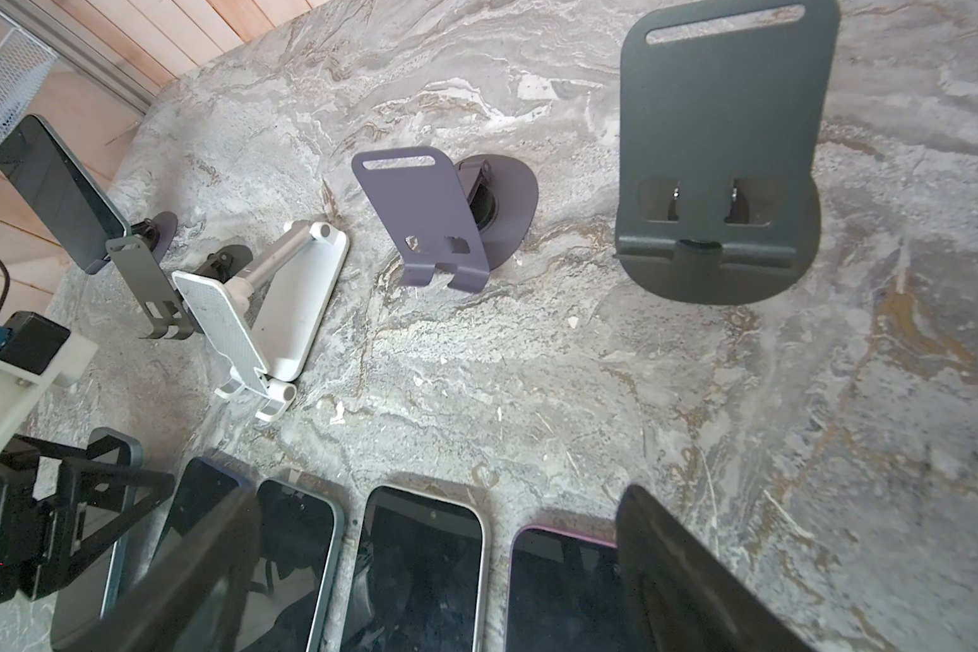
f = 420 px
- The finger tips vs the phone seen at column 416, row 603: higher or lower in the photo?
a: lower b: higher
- b: higher
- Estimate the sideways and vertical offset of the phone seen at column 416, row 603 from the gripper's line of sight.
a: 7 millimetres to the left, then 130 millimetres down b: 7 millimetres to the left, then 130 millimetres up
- a: 7 millimetres to the left, then 130 millimetres down
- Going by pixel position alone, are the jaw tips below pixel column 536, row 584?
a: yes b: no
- b: no
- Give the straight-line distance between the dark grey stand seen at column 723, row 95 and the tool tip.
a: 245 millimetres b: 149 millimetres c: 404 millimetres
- b: 149 millimetres
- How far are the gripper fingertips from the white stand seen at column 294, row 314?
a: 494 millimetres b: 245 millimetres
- b: 245 millimetres
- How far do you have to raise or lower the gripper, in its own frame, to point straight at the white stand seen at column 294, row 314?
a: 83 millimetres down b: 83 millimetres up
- a: 83 millimetres down
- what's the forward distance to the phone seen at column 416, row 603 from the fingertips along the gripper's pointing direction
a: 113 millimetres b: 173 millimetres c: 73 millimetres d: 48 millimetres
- d: 48 millimetres
